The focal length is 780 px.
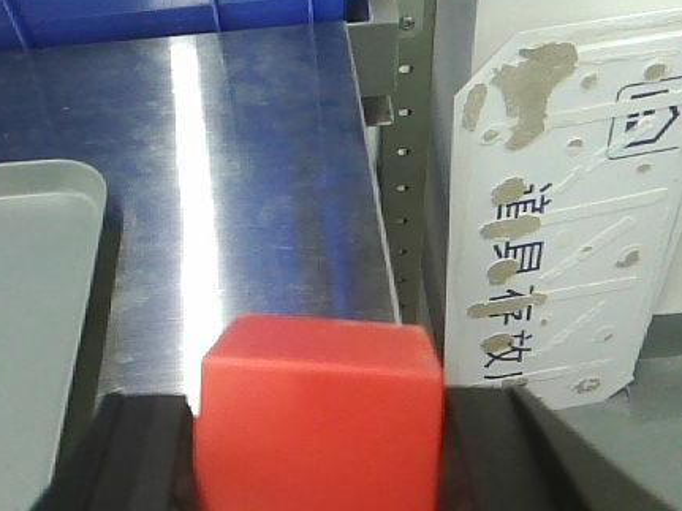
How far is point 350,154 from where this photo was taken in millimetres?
421

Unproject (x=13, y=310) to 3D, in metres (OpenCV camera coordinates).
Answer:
(-0.148, 0.025, 0.352)

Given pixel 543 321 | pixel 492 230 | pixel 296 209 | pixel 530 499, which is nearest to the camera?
pixel 530 499

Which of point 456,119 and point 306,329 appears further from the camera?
point 456,119

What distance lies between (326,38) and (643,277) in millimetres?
702

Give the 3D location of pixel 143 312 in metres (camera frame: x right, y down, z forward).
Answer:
(-0.090, 0.026, 0.355)

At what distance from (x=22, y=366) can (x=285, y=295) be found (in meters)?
0.116

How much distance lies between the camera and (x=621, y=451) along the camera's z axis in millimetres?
1204

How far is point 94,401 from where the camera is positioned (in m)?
0.326

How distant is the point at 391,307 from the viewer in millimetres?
351

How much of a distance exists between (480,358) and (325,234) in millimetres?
766

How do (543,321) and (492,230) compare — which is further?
(543,321)

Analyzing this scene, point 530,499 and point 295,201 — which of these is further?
point 295,201

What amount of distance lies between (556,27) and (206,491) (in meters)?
0.749

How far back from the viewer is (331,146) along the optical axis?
42.8 cm

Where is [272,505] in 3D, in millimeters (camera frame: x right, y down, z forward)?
(-9, 32, 100)

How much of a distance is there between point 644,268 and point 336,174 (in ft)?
2.436

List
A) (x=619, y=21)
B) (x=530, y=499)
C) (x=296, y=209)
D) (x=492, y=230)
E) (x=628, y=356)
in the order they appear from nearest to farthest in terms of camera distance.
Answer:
(x=530, y=499) < (x=296, y=209) < (x=619, y=21) < (x=492, y=230) < (x=628, y=356)

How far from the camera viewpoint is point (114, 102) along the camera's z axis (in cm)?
46.7

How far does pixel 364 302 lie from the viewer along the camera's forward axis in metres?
0.352

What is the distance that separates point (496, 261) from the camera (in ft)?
3.200

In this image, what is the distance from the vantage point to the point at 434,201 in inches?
38.01

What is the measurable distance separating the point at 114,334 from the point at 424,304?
79.9cm
